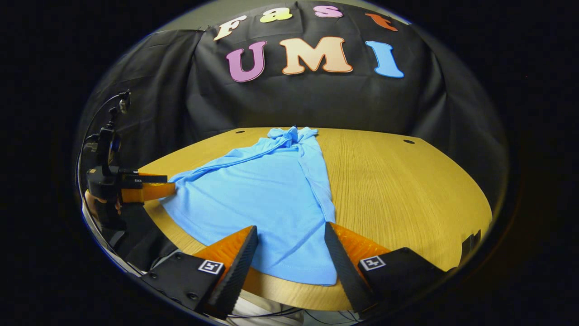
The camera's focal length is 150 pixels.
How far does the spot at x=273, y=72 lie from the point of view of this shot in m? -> 0.615 m
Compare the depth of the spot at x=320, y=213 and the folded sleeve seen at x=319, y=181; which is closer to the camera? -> the spot at x=320, y=213
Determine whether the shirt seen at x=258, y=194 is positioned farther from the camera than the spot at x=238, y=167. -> no
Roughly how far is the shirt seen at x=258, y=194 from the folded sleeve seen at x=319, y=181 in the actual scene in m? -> 0.101 m
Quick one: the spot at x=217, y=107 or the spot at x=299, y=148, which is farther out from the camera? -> the spot at x=217, y=107
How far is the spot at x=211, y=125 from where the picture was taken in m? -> 0.851 m
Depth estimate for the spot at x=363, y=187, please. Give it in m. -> 0.213 m
